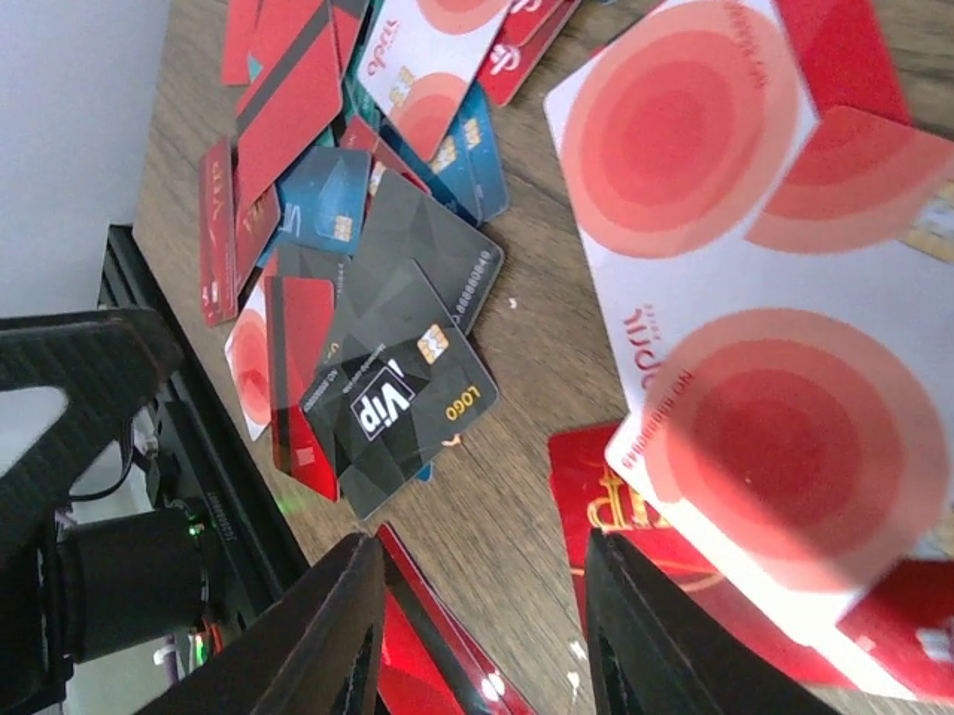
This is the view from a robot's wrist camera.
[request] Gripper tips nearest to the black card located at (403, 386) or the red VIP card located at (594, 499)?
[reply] the red VIP card
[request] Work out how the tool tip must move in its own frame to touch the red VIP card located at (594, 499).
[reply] 2.7 cm right; 2.1 cm down; 4.3 cm forward
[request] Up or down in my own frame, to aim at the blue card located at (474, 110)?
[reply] up
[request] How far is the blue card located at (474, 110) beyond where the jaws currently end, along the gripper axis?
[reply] around 11.2 cm
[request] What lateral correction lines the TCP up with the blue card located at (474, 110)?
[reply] 0.3 cm left
